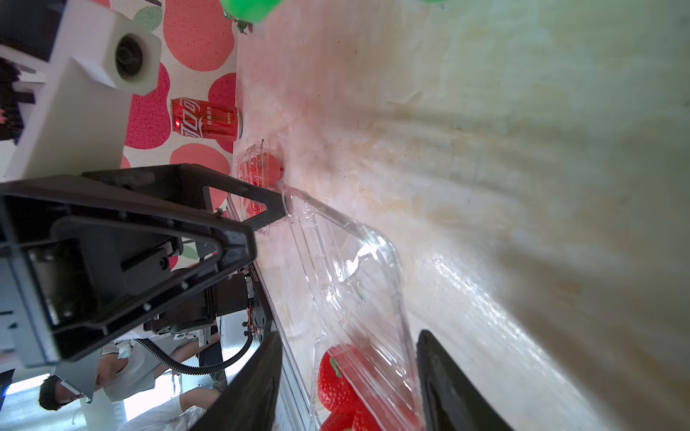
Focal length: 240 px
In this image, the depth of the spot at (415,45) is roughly 0.133 m.
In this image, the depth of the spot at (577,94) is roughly 0.081 m.
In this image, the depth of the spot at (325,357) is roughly 0.187 m.
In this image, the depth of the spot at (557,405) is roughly 0.090 m.
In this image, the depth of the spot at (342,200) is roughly 0.196 m.
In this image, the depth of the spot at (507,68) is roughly 0.097 m.
